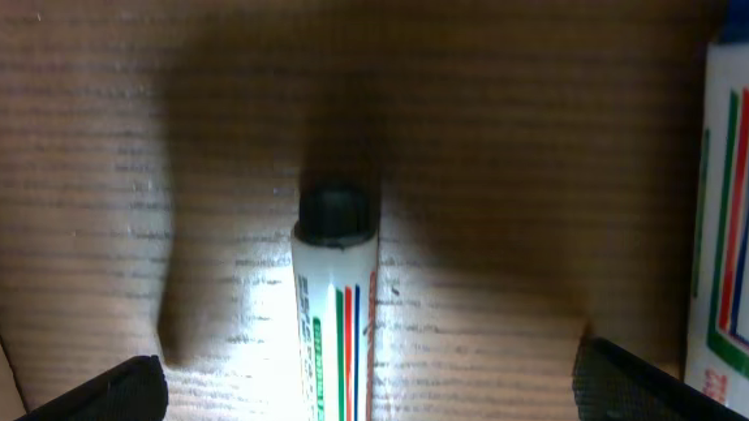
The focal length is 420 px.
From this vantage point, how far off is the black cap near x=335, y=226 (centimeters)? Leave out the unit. 7.6
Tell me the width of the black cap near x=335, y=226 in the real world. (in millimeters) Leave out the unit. 14
